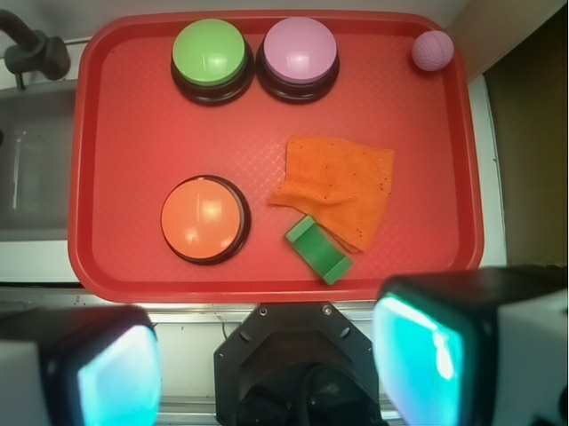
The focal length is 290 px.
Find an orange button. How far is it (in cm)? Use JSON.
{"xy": [203, 219], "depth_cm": 25.2}
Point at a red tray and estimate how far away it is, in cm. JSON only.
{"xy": [125, 133], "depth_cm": 29.2}
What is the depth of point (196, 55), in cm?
26.9
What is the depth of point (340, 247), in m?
0.28
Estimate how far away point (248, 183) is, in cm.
29.0
